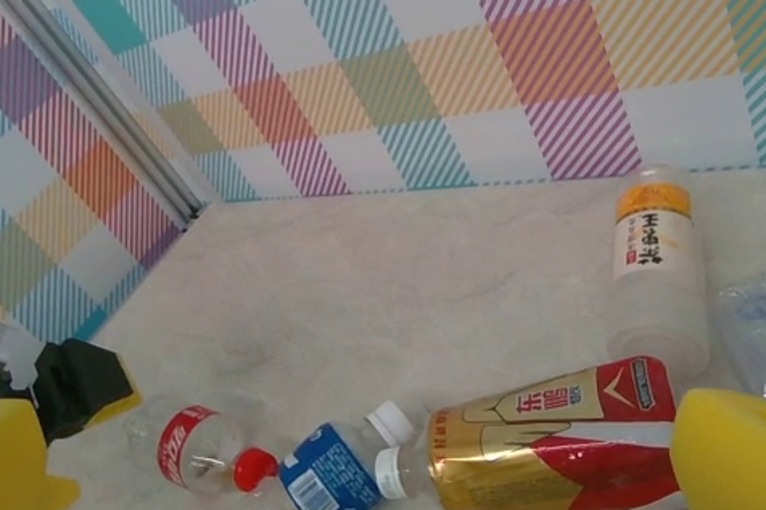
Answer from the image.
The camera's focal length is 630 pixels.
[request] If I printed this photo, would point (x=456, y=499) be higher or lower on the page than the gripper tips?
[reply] Lower
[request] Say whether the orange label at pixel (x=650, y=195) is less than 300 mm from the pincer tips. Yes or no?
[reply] No
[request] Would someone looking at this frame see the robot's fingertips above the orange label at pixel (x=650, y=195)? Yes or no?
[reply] No
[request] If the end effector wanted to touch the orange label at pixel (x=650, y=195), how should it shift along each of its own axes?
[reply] 211 mm to the right, 126 mm down, 327 mm forward
